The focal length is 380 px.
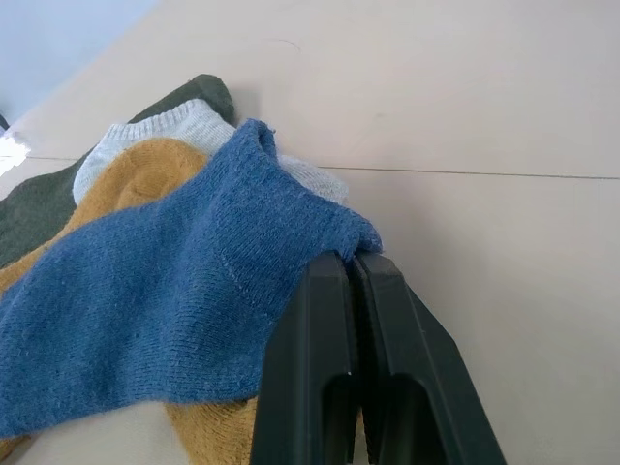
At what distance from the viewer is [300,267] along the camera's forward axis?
9.9 centimetres

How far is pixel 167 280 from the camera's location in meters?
0.120

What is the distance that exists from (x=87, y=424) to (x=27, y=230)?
13.0cm

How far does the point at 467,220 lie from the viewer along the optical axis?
125mm

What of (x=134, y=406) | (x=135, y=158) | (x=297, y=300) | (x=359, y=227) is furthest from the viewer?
(x=135, y=158)

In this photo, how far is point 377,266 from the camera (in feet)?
0.265

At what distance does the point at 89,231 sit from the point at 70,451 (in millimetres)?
74

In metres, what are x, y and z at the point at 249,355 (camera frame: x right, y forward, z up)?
(-0.015, 0.100, -0.032)

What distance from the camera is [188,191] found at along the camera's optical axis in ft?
0.413

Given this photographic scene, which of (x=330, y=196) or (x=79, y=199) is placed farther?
(x=79, y=199)

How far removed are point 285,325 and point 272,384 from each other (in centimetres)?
1.1

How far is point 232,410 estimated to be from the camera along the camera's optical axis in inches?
3.79

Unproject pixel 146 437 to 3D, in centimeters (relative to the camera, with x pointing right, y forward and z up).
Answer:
(-4.8, 11.2, -6.1)

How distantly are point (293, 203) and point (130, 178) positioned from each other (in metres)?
0.097

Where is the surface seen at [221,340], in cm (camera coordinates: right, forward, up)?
(-2.3, 10.0, -2.8)

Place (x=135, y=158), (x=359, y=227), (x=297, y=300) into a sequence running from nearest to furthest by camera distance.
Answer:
(x=297, y=300) → (x=359, y=227) → (x=135, y=158)

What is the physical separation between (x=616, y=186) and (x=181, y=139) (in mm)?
172

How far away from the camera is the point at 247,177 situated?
0.112 metres

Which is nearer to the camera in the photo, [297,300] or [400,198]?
[297,300]

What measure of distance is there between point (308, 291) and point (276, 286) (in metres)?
0.031

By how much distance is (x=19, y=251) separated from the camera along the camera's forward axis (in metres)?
0.194

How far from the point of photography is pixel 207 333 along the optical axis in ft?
0.328

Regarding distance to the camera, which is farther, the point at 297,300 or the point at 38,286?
the point at 38,286
